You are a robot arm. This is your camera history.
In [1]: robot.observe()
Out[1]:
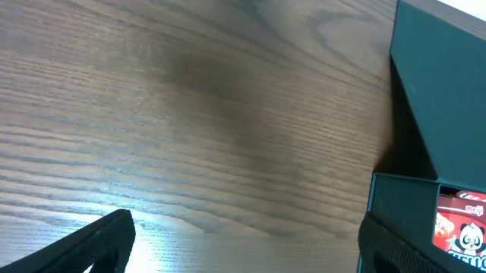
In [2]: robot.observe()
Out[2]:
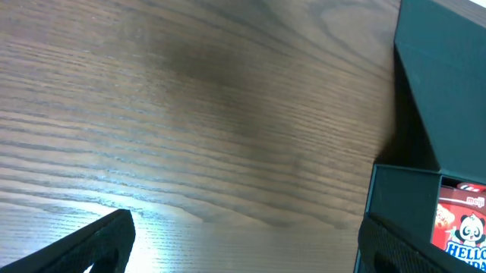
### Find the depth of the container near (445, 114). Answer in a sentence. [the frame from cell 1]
That's 301 mm.

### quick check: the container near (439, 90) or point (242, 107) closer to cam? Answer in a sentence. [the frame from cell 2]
It looks like point (242, 107) is nearer.

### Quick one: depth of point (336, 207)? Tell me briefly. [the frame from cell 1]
Looks like 300 mm.

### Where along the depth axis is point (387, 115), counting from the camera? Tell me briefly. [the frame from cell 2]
Somewhere near 321 mm.

